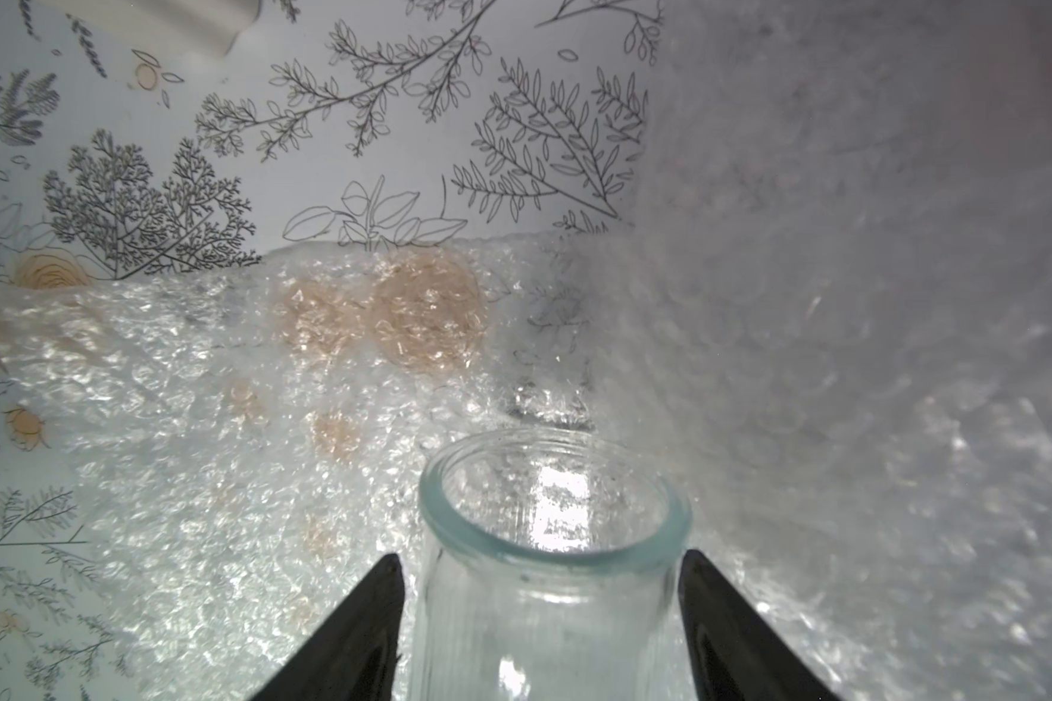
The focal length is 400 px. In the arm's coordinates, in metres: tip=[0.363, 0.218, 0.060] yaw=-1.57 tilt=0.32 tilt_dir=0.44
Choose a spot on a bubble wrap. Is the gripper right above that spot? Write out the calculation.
Bubble wrap: pixel (847, 325)
Spot straight below the gripper: (557, 480)
Offset right in the image ≈ 0.085 m
Offset up in the image ≈ 0.053 m
Image right, in the arm's axes = (cos(yaw), sin(yaw)) = (cos(-1.57), sin(-1.57)) = (0.001, -1.000)
Image up, in the arm's axes = (-sin(yaw), cos(yaw)) = (1.000, 0.001)
Move = offset right × image right + offset up × image up = 0.085 × (0.001, -1.000) + 0.053 × (1.000, 0.001) = (0.053, -0.085) m
New position = tip + move = (0.363, 0.218) + (0.053, -0.085) = (0.416, 0.133) m
Length of the move = √(0.053² + (-0.085)²) = 0.100 m
Lined up (within 0.02 m)? 0.100 ≥ 0.02, so no
